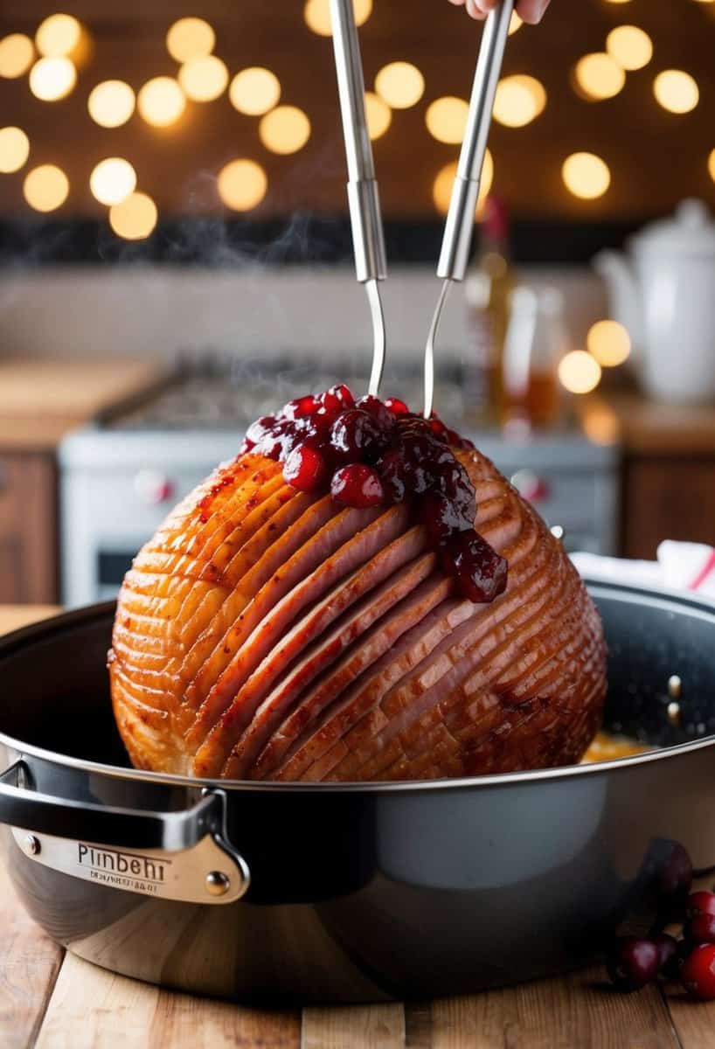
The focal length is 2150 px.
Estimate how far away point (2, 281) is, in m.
3.721
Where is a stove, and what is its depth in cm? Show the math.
Location: (215, 425)
Edge pixels: (59, 467), (614, 450)
Span in the image = √((614 − 59)² + (467 − 450)²) = 555 px
Physical span ≈ 76.0 cm
Depth = focal length × physical span ÷ span in the image = 2150 × 76.0 ÷ 555 = 294.4 cm
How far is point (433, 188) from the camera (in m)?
3.607
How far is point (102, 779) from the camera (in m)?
1.366
